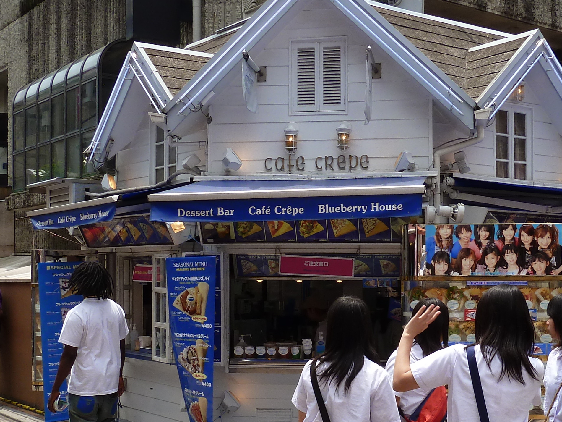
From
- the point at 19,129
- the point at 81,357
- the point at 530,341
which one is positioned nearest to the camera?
the point at 530,341

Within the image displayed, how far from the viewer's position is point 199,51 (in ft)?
37.7

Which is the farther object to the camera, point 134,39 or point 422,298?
point 134,39

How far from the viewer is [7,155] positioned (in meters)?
23.1

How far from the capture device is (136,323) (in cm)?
1005

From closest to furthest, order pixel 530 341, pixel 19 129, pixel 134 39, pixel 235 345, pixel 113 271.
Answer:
pixel 530 341
pixel 235 345
pixel 113 271
pixel 134 39
pixel 19 129

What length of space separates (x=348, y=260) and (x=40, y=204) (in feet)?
38.3

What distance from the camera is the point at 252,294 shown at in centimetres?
868

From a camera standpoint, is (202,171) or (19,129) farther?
(19,129)

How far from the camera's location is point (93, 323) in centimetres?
667

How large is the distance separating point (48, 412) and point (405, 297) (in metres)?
4.11

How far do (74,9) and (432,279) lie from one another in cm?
1373

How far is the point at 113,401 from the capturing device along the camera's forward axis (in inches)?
270

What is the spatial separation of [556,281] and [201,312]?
11.3 ft

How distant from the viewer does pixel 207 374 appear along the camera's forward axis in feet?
25.2

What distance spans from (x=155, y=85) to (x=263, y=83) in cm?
144

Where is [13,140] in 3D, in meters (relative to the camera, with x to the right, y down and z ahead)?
(-6.54, -1.68, 19.66)

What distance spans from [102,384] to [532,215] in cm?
590

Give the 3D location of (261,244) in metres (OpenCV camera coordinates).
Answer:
(-0.20, 0.37, 8.24)

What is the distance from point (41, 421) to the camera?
33.3 feet

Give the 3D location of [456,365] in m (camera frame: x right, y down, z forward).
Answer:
(0.83, 0.73, 3.58)

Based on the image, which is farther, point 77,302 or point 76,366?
point 77,302

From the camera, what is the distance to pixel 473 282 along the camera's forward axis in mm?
7132
